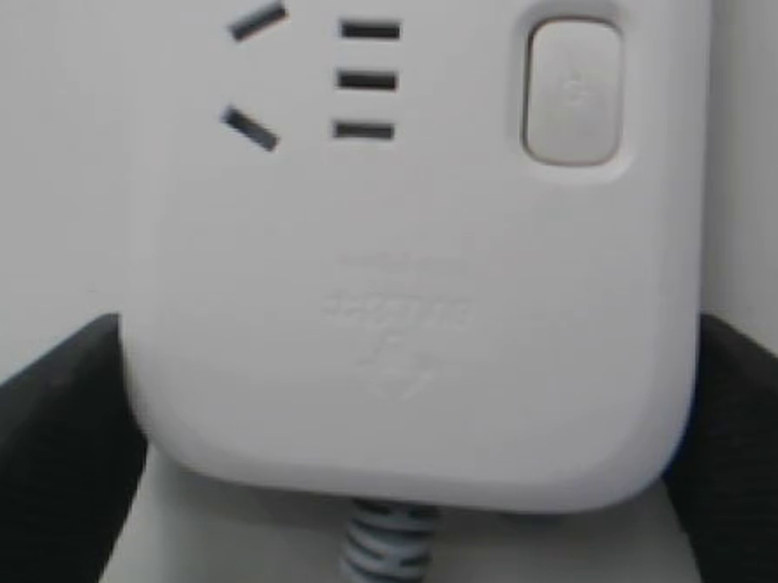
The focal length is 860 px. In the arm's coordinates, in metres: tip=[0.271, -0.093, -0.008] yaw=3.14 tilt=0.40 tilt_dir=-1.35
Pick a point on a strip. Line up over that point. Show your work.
Strip: pixel (405, 240)
Spot straight below the gripper: (413, 413)
Error right in the image ≈ 0.001 m
Error up in the image ≈ 0.024 m
Image right, in the arm's axes = (cos(yaw), sin(yaw)) = (cos(3.14), sin(3.14)) = (-1.000, 0.002)
Image up, in the arm's axes = (-sin(yaw), cos(yaw)) = (-0.002, -1.000)
Move = error right · image right + error up · image up = 0.001 · (-1.000, 0.002) + 0.024 · (-0.002, -1.000) = (-0.001, -0.024) m
Target = tip + move = (0.271, -0.093) + (-0.001, -0.024) = (0.270, -0.117) m
Distance to move = √((-0.001)² + (-0.024)²) = 0.024 m
Lined up to begin with (within 0.02 m)? 0.024 ≥ 0.02, so no
